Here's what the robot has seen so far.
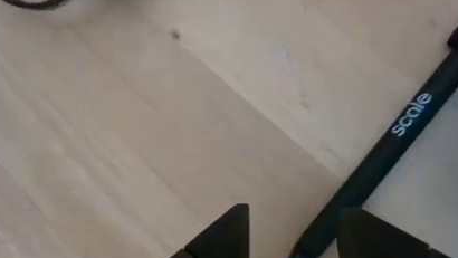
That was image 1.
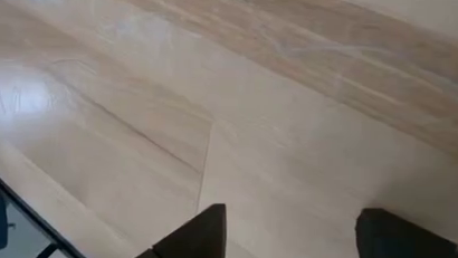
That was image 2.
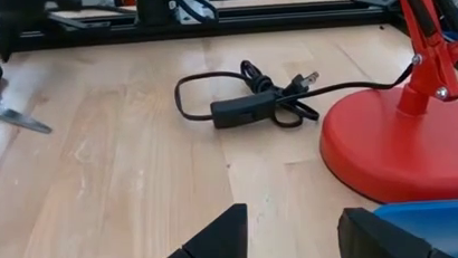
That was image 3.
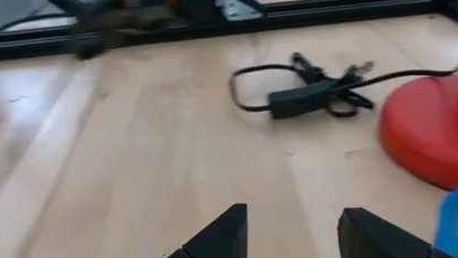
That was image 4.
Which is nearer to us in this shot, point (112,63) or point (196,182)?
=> Point (196,182)
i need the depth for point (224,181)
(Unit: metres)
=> 0.28 meters
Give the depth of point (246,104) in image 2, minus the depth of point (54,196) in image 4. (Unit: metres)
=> -0.19 meters
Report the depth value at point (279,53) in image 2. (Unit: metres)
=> 0.09 meters
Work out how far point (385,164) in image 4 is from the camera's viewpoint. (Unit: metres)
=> 0.28 meters
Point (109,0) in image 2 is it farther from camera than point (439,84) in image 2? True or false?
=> True
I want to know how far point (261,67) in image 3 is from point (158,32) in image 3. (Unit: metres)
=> 0.18 meters
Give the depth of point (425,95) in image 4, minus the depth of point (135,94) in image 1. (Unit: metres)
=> 0.15 meters
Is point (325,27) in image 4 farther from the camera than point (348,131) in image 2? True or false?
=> True
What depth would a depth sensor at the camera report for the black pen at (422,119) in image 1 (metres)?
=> 0.12 meters
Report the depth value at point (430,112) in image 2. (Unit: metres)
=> 0.07 meters
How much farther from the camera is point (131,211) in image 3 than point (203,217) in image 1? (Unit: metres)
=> 0.12 meters
